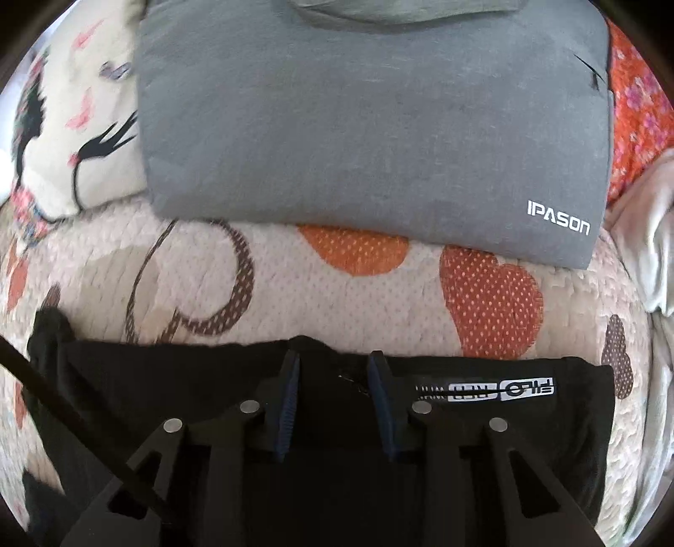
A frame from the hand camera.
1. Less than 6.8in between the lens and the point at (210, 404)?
yes
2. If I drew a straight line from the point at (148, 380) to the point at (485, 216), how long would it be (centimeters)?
23.8cm
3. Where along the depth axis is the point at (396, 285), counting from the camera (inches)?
6.2in
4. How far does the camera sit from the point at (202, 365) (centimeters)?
12.4cm
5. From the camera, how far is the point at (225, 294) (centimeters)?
15.8cm
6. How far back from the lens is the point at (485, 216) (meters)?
0.152m
